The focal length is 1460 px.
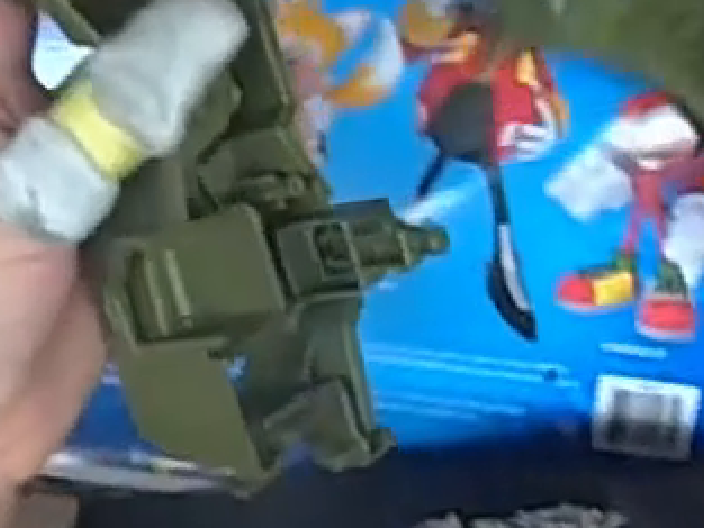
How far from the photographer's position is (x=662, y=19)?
43.2 cm

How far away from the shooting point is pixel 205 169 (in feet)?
1.178

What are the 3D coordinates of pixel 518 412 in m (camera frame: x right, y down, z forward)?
(0.058, 0.052, 0.512)

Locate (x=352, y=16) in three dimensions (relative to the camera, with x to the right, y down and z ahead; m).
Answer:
(0.000, -0.084, 0.491)

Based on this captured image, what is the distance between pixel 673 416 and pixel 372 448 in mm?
179

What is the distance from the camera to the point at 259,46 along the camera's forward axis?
14.09 inches

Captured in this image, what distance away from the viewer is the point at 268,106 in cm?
35.7

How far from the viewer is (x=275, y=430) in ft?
1.146

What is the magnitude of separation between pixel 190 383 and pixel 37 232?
56 mm

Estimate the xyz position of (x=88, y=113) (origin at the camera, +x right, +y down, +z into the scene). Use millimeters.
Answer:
(-55, -32, 306)

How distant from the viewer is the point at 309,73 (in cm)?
49.2

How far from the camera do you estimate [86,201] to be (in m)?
0.310

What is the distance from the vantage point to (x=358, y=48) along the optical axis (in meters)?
0.492

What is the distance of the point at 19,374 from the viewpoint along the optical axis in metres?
0.320

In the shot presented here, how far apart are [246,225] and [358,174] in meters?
0.153
